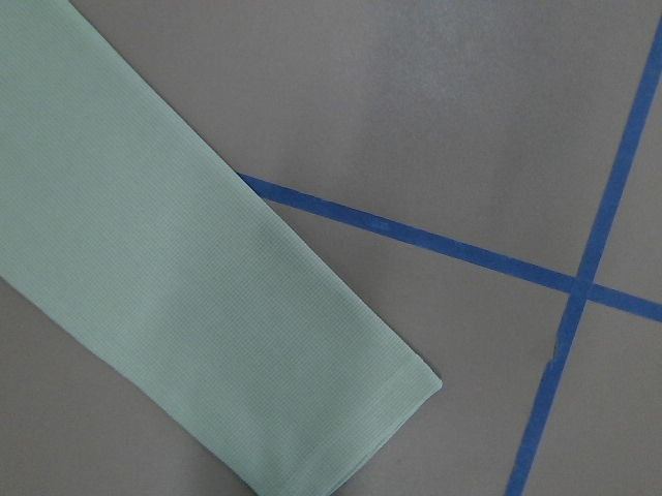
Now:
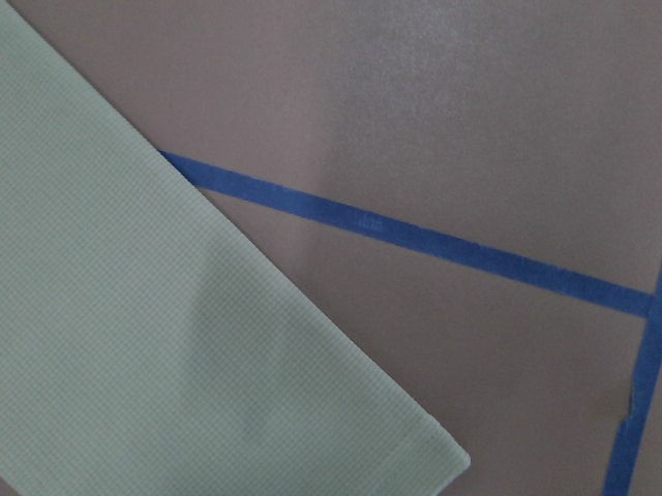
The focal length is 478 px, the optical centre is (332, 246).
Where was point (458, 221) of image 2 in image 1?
[440, 224]
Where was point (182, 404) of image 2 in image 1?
[252, 342]
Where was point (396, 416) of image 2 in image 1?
[394, 354]
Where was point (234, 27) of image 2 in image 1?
[287, 85]
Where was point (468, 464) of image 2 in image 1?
[440, 386]
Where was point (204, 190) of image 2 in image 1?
[266, 200]
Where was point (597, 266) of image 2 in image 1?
[536, 256]
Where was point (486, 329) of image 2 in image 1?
[457, 298]
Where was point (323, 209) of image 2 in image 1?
[347, 214]
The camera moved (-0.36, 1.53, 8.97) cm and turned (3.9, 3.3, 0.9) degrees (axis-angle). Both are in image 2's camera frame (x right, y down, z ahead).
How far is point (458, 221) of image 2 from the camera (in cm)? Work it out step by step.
In image 1: (440, 224)
Lens distortion: small
Corrected for the turn = (440, 224) rotated by (-3.9, -3.3, -0.9) degrees = (411, 255)
Disparity in x = 411 - 458 = -47 px
Pixels from centre = 411 - 332 = 79 px
Depth = (focal length * move right - pixels from centre * move ahead) / disparity = (478 * (-0.36) - 79 * 8.97) / (-47) = (-172.08 - 708.63) / (-47) = -880.71 / (-47) = 18.7 cm
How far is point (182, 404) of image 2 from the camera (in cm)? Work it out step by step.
In image 1: (252, 342)
Lens distortion: small
Corrected for the turn = (252, 342) rotated by (-3.9, -3.3, -0.9) degrees = (224, 379)
Disparity in x = 224 - 182 = 42 px
Pixels from centre = 224 - 332 = -108 px
Depth = (focal length * move right - pixels from centre * move ahead) / disparity = (478 * (-0.36) - (-108) * 8.97) / 42 = (-172.08 - (-968.76)) / 42 = 796.68 / 42 = 19.0 cm
